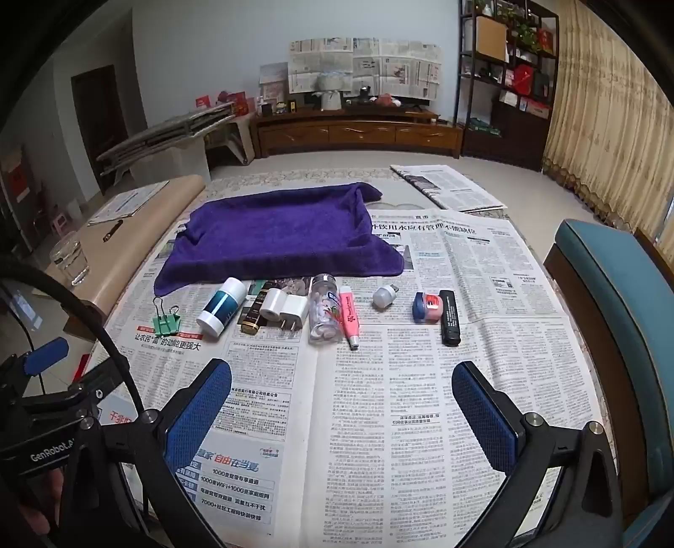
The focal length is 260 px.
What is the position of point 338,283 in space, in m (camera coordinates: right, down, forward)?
(-0.005, -0.006, 0.352)

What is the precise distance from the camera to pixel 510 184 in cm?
163.7

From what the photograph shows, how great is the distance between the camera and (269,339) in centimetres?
29.5

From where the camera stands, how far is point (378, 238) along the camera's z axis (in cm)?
35.9

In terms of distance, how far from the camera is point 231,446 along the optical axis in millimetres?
205

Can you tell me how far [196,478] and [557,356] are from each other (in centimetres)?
44.6

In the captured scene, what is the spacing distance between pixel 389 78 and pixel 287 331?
2.24m

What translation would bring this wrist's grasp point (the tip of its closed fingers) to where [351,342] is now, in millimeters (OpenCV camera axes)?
(9, 24, 154)

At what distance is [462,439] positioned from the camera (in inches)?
7.99

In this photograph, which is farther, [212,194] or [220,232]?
[212,194]

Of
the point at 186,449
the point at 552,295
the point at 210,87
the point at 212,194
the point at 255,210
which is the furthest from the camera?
the point at 210,87

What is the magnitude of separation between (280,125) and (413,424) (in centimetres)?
225.4

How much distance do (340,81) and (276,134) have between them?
70.3 cm

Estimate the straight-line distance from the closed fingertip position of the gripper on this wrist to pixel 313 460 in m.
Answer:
0.14

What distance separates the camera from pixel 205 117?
3.790ft

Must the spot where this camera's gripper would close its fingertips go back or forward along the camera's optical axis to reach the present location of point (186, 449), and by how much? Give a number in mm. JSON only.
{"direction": "back", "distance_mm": 69}

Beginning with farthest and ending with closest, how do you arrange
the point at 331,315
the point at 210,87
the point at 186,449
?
the point at 210,87
the point at 331,315
the point at 186,449

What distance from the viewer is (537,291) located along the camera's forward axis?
1.074 feet

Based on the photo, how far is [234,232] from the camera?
44.7 centimetres

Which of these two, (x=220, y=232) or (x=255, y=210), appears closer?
(x=220, y=232)

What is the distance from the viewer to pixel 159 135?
1006 millimetres

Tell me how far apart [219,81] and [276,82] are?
602mm

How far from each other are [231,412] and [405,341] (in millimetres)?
207

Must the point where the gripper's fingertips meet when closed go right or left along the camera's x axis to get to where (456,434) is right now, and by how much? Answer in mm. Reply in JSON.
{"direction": "right", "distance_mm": 110}

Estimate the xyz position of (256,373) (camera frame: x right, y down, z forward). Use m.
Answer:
(-0.094, 0.093, 0.263)

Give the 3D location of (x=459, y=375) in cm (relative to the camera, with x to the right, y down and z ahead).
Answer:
(4.9, 3.6, 9.6)
